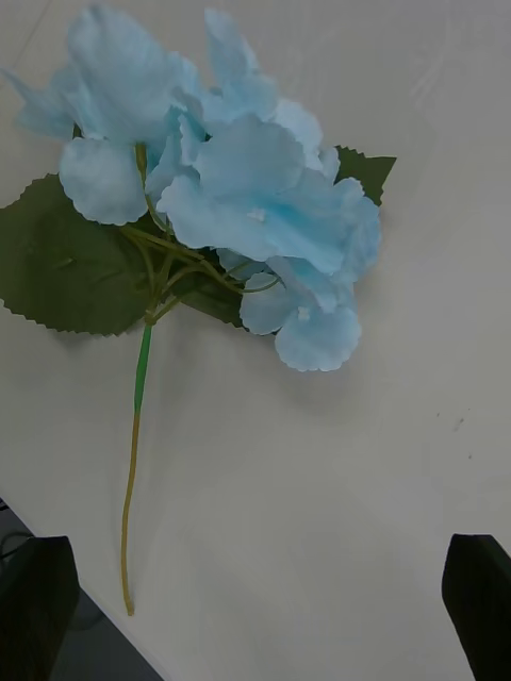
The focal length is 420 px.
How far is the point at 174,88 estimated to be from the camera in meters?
0.124

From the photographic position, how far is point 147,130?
0.430ft

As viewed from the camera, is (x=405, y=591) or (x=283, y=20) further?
(x=405, y=591)

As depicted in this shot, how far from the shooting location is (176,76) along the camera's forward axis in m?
0.125

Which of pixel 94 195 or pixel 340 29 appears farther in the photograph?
pixel 340 29

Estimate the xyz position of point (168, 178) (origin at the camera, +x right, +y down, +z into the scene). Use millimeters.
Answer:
(-25, -51, 129)

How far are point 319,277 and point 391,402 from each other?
0.320ft

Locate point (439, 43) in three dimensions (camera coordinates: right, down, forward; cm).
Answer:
(8.0, -12.8, 17.6)

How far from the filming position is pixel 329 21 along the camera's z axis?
0.186 meters

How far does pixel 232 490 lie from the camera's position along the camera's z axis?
234 mm

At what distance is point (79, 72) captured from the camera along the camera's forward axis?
0.130 m

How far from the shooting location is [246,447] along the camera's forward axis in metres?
0.228

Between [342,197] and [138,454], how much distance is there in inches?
7.33

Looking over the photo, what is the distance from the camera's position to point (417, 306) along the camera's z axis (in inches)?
7.66

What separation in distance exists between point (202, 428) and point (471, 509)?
0.142m

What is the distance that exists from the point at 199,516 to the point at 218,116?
0.207 meters

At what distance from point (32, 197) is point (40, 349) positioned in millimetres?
91

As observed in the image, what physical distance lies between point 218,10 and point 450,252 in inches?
6.24

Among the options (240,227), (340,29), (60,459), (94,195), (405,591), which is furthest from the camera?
(60,459)

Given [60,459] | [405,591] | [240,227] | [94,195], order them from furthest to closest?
[60,459], [405,591], [94,195], [240,227]

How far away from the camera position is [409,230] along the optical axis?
0.625 ft

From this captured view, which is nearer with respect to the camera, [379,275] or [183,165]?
[183,165]

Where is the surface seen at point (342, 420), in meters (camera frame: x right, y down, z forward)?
(0.047, 0.040, 0.212)
